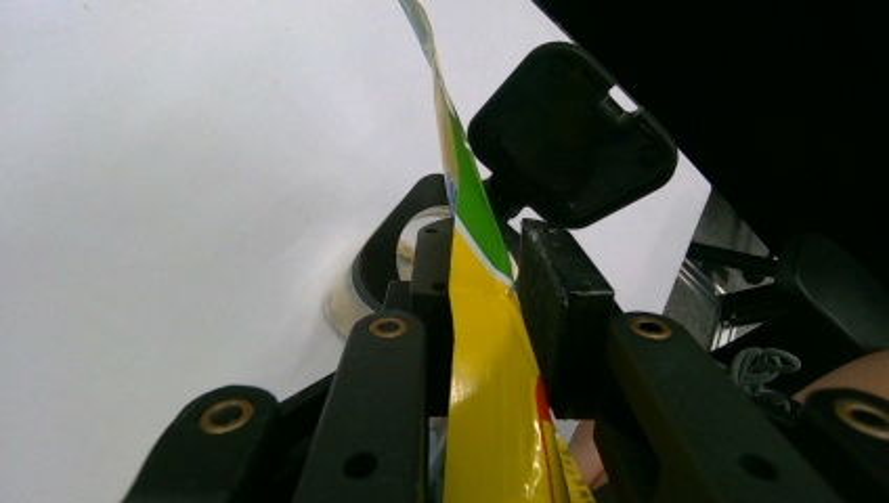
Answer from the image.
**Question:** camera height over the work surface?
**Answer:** The camera is at 25.7cm.

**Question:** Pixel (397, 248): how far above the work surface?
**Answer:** It's 8.0cm up.

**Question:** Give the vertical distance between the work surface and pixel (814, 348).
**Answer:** It's 4.1cm up.

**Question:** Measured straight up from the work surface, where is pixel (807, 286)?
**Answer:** It's 6.5cm up.

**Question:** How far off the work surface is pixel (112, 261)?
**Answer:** It's 0.0cm up.

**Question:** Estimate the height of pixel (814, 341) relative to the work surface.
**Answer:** It's 4.5cm up.

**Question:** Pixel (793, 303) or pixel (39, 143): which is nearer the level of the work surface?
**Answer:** It's pixel (39, 143).

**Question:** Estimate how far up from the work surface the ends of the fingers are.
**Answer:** I'd estimate 16.4cm.

